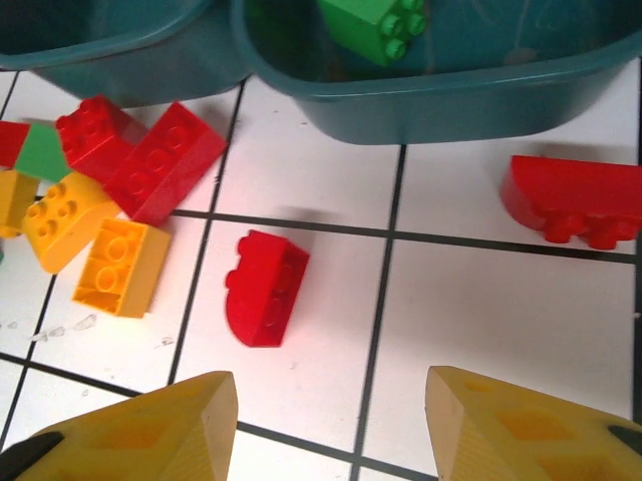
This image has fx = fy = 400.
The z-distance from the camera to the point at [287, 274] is 17.9cm.
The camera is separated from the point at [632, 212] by 13.5cm.
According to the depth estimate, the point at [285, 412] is 18.1cm from the camera.
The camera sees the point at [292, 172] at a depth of 21.0cm.
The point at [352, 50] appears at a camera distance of 20.8cm.
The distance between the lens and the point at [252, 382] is 18.9cm.
